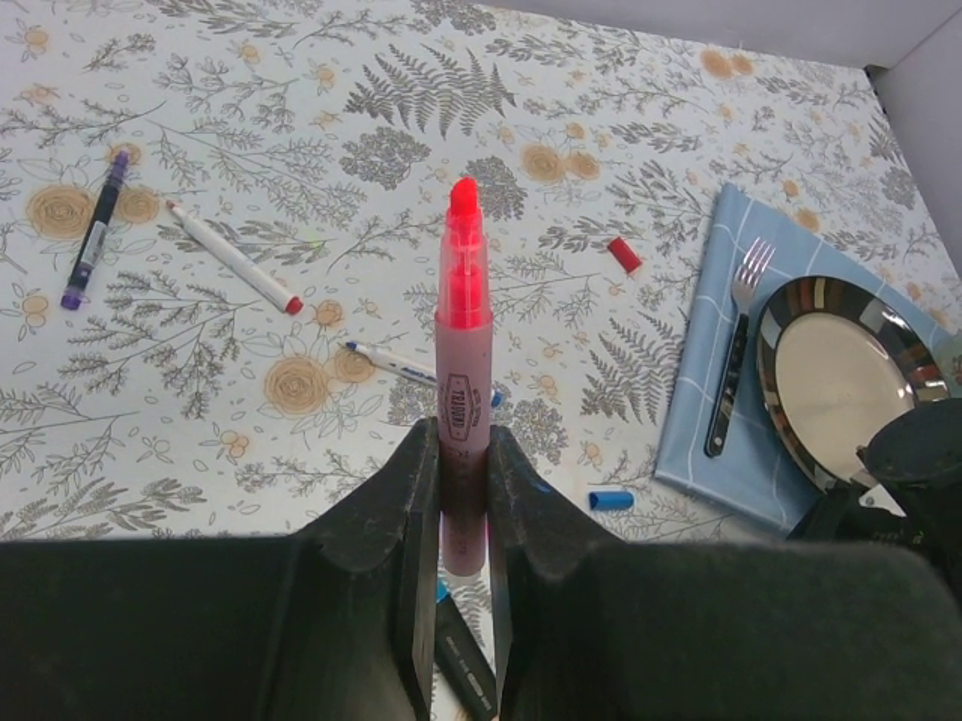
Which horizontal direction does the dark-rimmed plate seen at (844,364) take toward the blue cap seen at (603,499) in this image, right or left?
left

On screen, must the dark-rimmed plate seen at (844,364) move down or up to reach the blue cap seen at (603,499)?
down

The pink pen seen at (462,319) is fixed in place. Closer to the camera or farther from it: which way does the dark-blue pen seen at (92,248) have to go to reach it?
closer

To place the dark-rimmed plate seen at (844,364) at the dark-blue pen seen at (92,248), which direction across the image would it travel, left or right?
left

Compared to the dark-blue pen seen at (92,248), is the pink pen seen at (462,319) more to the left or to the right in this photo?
right

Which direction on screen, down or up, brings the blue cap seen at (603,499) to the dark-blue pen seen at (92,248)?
up

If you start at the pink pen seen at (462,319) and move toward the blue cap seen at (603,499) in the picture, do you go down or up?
down

